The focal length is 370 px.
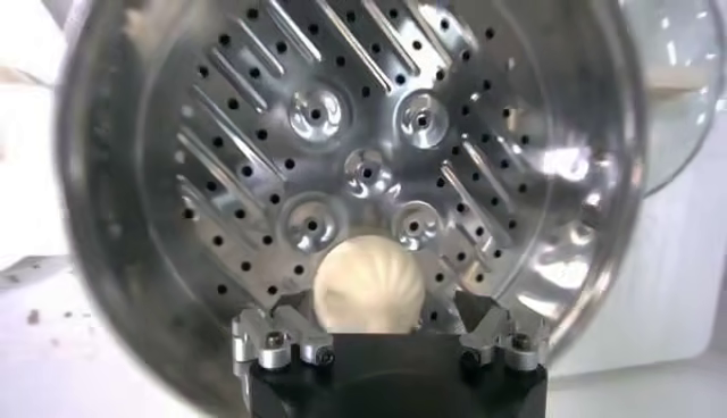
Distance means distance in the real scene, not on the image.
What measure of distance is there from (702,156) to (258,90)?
0.608 m

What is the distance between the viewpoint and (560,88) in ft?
0.838

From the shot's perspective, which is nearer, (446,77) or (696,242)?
(446,77)

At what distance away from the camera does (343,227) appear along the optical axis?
0.283 metres

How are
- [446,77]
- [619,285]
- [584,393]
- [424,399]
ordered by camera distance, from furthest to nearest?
[619,285] > [584,393] > [446,77] > [424,399]

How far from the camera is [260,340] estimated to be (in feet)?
0.480

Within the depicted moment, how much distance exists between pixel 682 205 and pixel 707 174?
5.6 centimetres

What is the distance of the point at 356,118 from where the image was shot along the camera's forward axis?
0.886ft

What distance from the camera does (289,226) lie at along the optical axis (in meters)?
0.273

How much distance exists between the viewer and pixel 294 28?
0.811ft

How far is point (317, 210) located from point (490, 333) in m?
0.157

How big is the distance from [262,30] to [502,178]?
0.206 metres

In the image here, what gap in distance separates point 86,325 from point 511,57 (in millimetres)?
483

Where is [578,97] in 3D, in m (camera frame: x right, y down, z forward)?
(0.141, -0.076, 0.247)

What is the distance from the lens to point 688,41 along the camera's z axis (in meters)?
0.479

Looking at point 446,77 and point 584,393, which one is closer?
point 446,77

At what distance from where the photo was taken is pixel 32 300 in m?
0.377

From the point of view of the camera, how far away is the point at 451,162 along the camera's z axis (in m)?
0.292

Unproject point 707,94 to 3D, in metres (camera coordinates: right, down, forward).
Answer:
(0.460, -0.157, 0.500)

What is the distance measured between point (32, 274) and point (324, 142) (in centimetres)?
33.6

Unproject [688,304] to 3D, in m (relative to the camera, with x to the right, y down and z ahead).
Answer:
(0.497, 0.146, 0.571)

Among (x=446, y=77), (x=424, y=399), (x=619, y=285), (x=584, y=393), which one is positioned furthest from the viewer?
(x=619, y=285)

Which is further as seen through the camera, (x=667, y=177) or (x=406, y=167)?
(x=667, y=177)
